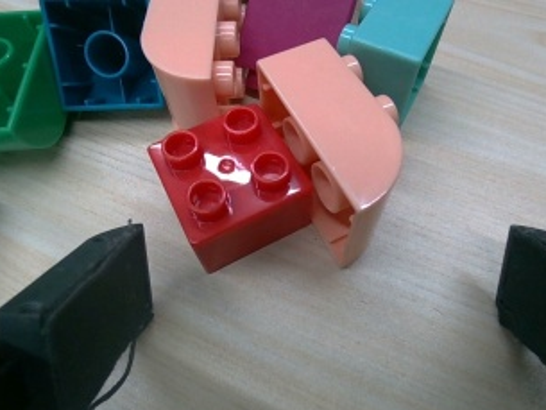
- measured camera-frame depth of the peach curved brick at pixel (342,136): 0.084 m
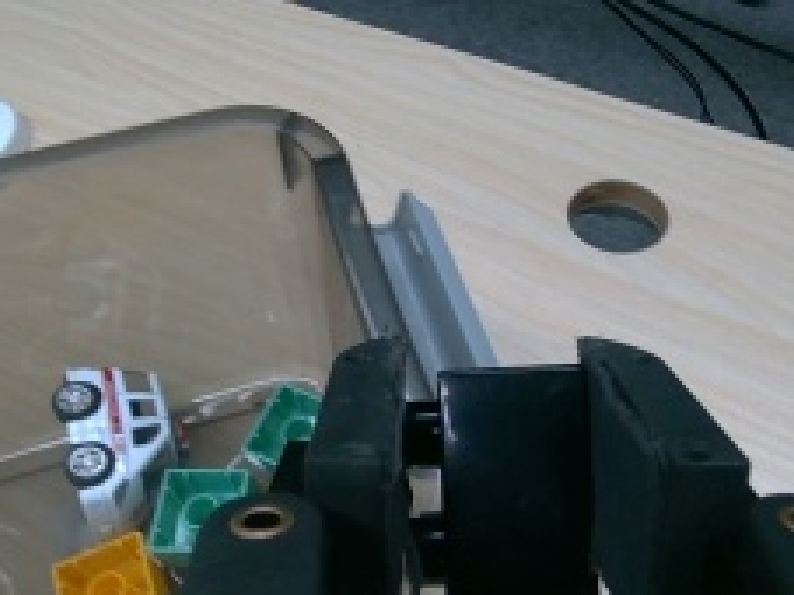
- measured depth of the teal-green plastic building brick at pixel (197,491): 0.280 m
